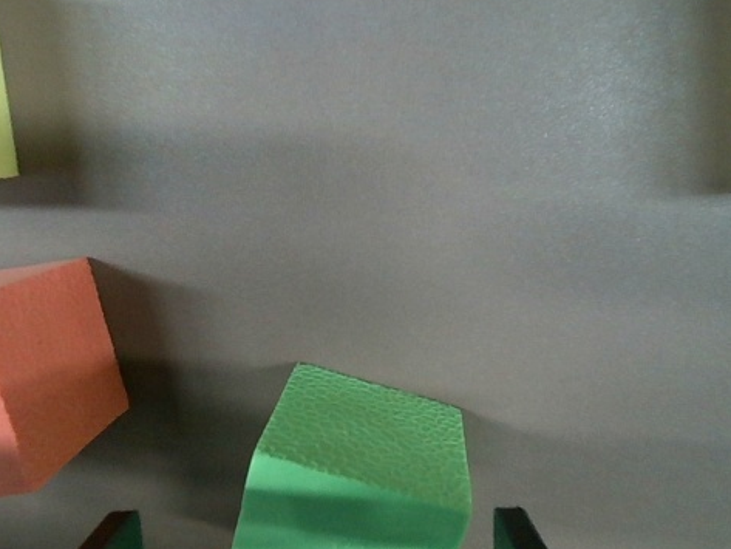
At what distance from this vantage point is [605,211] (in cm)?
19.4

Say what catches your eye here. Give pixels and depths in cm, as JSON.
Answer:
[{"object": "green block", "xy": [348, 534], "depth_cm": 15.6}]

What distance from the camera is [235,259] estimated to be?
20.8 centimetres

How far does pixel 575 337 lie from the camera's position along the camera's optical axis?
20.4 cm

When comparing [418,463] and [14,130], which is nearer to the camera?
[418,463]

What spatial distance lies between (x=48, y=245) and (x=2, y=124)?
43 millimetres

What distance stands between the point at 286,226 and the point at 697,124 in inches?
5.27

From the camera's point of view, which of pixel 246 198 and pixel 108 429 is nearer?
pixel 246 198

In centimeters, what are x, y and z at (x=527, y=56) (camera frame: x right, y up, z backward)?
(5.0, 6.7, -18.6)

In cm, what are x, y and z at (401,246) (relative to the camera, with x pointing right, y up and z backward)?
(1.2, 0.9, -20.2)

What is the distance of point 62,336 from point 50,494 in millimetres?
89

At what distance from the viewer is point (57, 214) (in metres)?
0.210

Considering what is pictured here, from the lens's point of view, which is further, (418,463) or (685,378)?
(685,378)

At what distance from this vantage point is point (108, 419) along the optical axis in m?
0.208

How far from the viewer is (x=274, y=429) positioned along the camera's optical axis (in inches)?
6.65

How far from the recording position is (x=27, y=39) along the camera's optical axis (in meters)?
0.198

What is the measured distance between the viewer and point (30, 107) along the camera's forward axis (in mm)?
203

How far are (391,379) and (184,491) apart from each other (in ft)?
0.311
